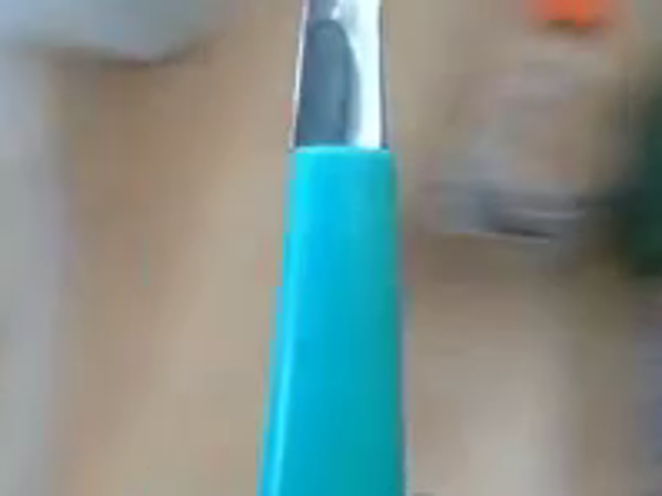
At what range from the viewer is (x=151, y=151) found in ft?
0.995

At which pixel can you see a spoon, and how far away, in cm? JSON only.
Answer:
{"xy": [334, 188], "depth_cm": 11.0}

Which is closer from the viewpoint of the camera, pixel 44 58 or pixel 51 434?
pixel 51 434

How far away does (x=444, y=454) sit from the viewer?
283 mm

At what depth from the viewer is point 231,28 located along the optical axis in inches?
12.39

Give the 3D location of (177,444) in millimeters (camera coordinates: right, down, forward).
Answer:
(-41, 52, 280)

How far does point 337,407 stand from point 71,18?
0.710 feet

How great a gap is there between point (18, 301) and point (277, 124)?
8.7 cm

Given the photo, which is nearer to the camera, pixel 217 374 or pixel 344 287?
pixel 344 287

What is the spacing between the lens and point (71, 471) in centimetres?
27.7

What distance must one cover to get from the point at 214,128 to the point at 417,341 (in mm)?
82

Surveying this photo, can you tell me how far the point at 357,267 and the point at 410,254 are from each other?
0.192 metres

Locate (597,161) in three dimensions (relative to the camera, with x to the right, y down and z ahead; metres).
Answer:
(0.057, -0.018, 0.246)

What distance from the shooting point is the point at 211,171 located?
302 mm

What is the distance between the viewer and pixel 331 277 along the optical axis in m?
0.106

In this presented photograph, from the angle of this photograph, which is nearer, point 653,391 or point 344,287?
point 344,287

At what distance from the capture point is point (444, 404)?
0.286m

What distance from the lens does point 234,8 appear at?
31.5 cm
